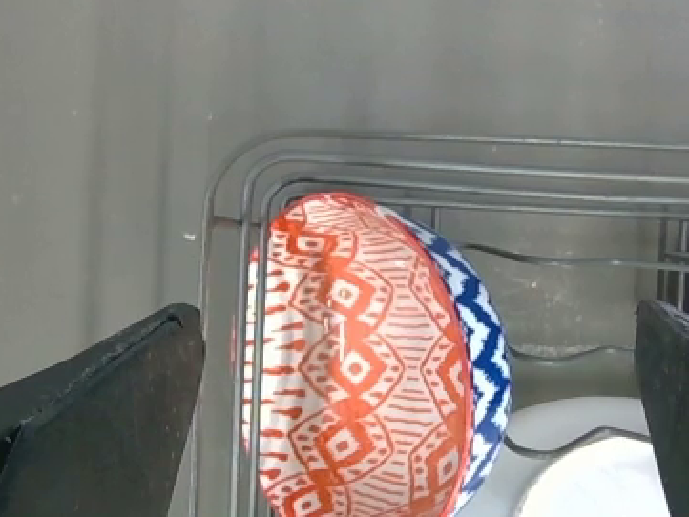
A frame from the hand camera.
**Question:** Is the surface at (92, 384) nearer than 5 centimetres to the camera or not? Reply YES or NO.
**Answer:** NO

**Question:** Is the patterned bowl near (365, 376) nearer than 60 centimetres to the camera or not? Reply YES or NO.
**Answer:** YES

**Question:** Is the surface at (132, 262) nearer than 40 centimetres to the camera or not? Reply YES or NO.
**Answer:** YES

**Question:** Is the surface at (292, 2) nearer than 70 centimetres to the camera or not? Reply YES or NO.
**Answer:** YES

